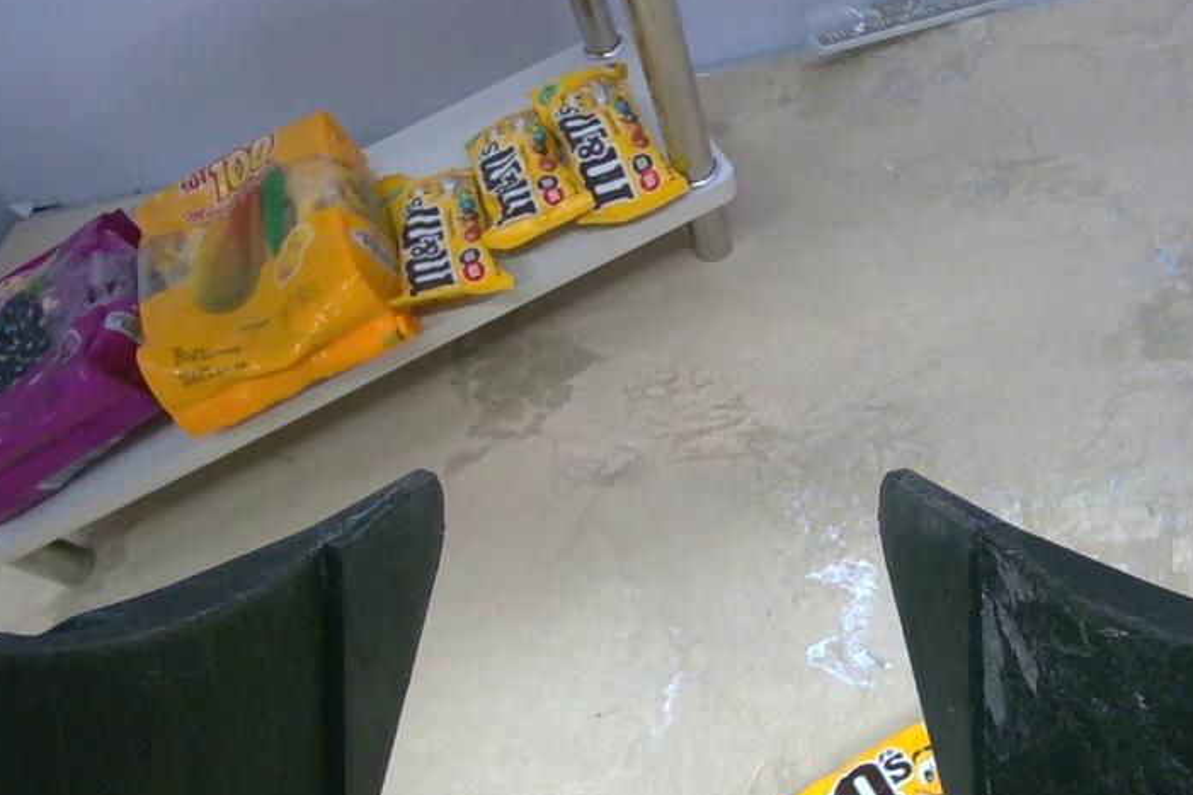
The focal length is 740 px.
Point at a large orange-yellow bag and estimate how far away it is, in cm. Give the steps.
Pixel: (266, 252)
Opposite edges: (144, 330), (387, 211)
Apparent size = √((387 - 144)² + (330 - 211)²) = 271 px
Physical size ≈ 13.9 cm
Distance = focal length × physical size / apparent size = 740 × 13.9 / 271 = 38.0 cm
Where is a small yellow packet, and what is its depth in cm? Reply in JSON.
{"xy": [632, 177], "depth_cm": 41.7}
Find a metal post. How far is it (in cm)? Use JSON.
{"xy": [683, 142], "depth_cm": 40.2}
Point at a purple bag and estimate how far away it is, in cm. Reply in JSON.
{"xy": [41, 394], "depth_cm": 37.3}
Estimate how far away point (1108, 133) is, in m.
0.458
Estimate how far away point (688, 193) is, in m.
0.420
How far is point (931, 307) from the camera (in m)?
0.422
